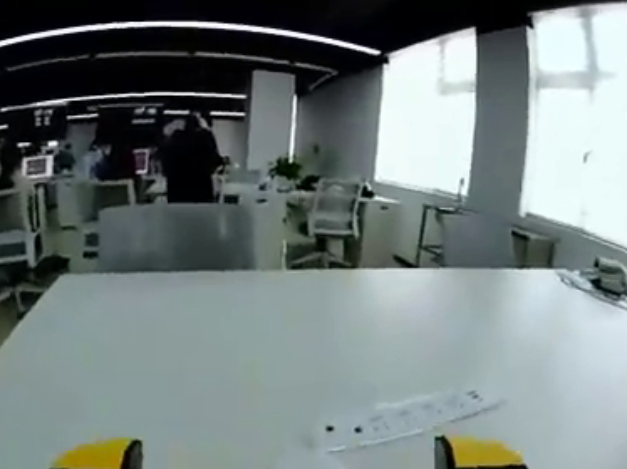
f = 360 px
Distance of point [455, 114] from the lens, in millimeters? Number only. 3274
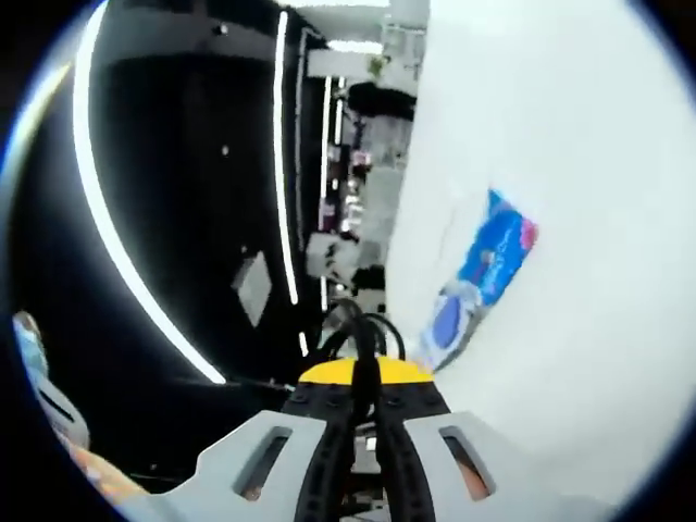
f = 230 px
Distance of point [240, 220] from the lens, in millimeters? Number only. 3025
